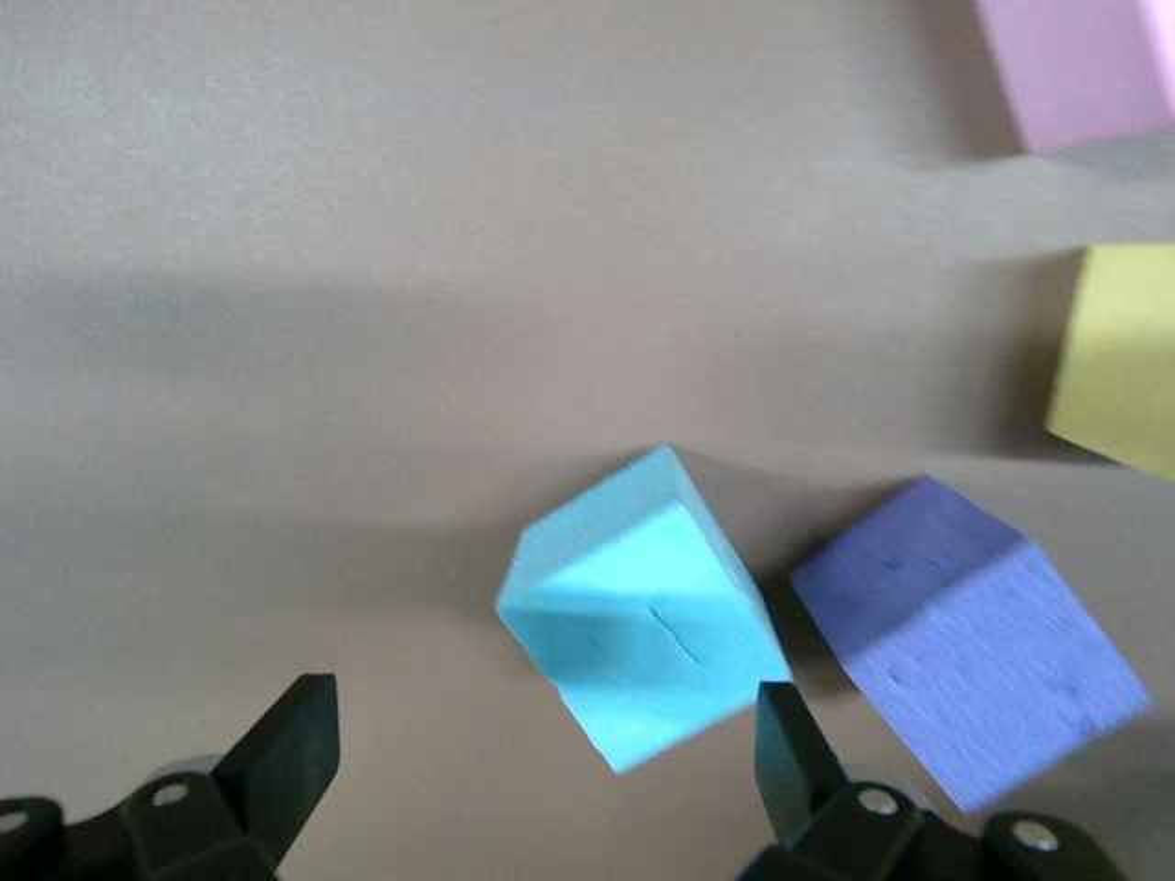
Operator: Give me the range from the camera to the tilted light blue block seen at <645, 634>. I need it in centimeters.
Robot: About 18.4 centimeters.
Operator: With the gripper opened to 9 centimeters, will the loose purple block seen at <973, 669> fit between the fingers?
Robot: Yes.
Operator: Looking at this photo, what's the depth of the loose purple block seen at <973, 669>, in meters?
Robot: About 0.187 meters.
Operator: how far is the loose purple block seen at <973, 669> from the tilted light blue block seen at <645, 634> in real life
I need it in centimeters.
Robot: About 8.8 centimeters.
